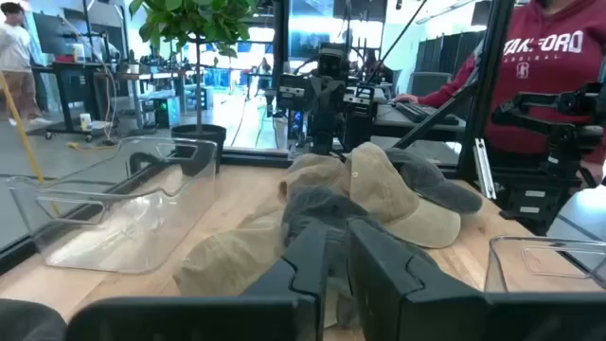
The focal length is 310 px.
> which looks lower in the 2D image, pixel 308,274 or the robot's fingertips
In the 2D image, pixel 308,274 appears lower than the robot's fingertips.
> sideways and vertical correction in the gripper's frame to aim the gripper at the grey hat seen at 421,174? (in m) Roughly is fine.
To line the gripper up with the grey hat seen at 421,174 in its own frame, it should move 0.18 m to the right and 0.12 m down.
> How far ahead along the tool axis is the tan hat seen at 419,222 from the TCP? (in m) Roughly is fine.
The approach-axis offset between the TCP and the tan hat seen at 419,222 is 0.33 m.
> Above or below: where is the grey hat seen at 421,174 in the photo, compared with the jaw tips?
In the photo, the grey hat seen at 421,174 is above the jaw tips.
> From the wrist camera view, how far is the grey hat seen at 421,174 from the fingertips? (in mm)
Straight-line range from the fingertips to the grey hat seen at 421,174: 448 mm.
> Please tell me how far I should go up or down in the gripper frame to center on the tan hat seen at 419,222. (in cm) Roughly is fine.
The TCP, moving up or down in the gripper's own frame to center on the tan hat seen at 419,222, needs to go 18 cm down.
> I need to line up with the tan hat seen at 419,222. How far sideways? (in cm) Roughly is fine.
To be in line with the tan hat seen at 419,222, the fingertips should slide 17 cm to the right.
